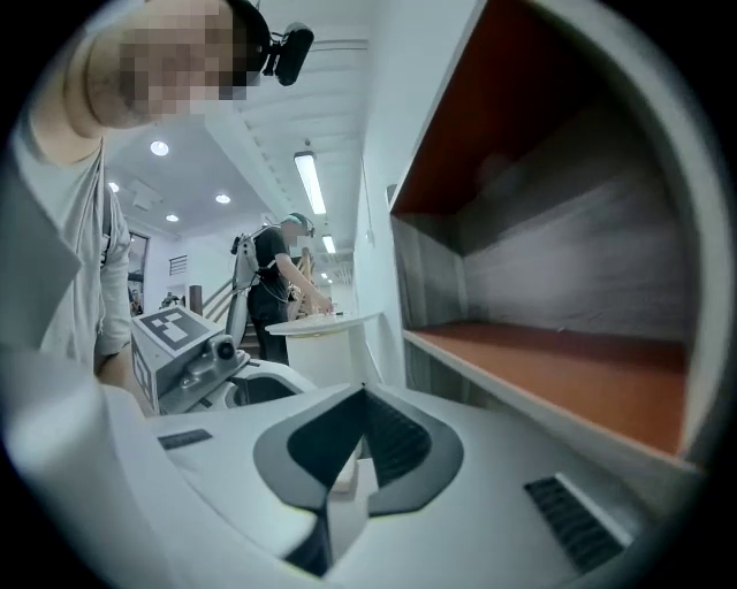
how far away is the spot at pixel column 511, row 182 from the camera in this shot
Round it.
The distance from the camera to the spot at pixel column 511, row 182 is 16 centimetres.
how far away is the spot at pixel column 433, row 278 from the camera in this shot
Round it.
The distance from the camera to the spot at pixel column 433, row 278 is 29 centimetres.
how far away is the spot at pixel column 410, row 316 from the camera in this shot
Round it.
The distance from the camera to the spot at pixel column 410, row 316 is 28 centimetres.
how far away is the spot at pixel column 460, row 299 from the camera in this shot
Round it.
The distance from the camera to the spot at pixel column 460, row 299 is 29 centimetres.
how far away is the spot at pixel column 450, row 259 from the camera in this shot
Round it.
The distance from the camera to the spot at pixel column 450, row 259 is 29 centimetres.
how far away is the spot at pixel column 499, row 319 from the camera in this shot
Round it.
The distance from the camera to the spot at pixel column 499, row 319 is 21 centimetres.
